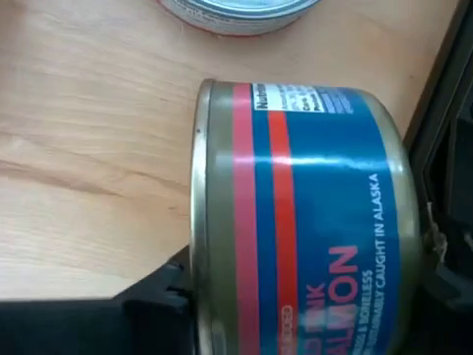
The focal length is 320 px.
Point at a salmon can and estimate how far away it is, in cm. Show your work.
Position in the image: (307, 246)
Edges: (192, 217), (418, 220)
Apparent size = sqrt((418 - 192)^2 + (220 - 217)^2) = 226 px
Actual size: about 4.9 cm
Depth = focal length * actual size / apparent size = 320 * 4.9 / 226 = 6.9 cm
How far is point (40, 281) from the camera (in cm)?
14.0
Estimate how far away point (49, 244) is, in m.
0.137
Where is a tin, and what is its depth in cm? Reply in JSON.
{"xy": [231, 18], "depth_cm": 11.7}
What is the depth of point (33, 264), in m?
0.137
